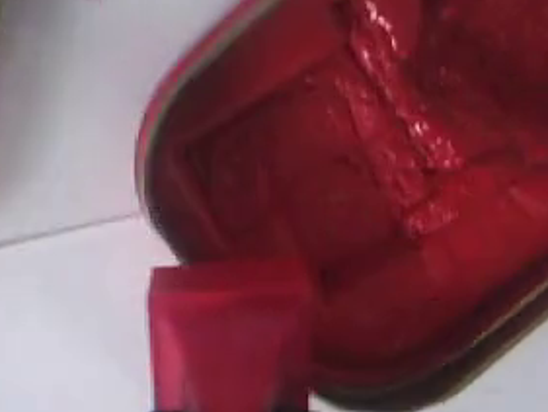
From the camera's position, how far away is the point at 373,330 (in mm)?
192

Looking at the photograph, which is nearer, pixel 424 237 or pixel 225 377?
pixel 225 377

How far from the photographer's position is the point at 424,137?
18.5 cm

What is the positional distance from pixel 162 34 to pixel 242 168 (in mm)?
29

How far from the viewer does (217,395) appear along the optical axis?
0.372 feet

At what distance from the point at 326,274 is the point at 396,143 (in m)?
0.029

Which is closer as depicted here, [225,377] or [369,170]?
[225,377]

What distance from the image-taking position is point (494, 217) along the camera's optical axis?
191 mm

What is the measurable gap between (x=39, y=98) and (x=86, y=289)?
3.9 centimetres

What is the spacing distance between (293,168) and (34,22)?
54mm

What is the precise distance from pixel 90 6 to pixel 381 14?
0.053 metres

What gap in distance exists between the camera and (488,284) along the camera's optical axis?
7.65 inches

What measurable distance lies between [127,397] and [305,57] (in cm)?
7.8

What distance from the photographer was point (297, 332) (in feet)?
0.397

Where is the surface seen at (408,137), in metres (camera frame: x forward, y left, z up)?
(0.184, -0.025, 0.013)

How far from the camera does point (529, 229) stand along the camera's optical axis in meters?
0.193

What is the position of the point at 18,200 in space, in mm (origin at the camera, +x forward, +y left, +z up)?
(180, 48, 1)

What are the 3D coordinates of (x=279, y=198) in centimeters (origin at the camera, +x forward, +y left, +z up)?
(18.2, -0.1, 0.1)

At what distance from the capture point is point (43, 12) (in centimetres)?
17.2

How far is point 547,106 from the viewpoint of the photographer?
0.622 feet
